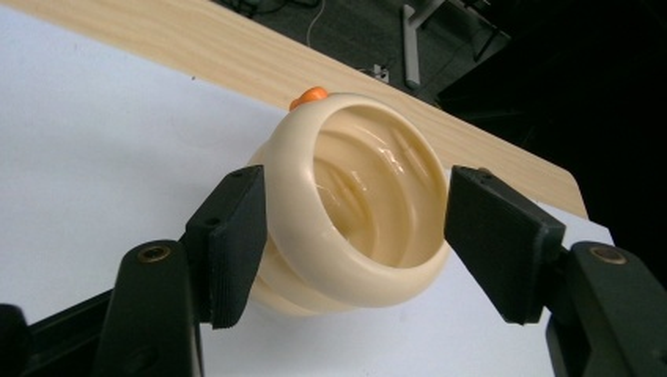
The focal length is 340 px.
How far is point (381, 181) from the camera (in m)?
0.201
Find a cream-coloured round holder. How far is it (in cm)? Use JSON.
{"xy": [343, 253], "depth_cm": 13.1}
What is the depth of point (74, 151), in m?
0.180
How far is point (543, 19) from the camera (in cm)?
110.5
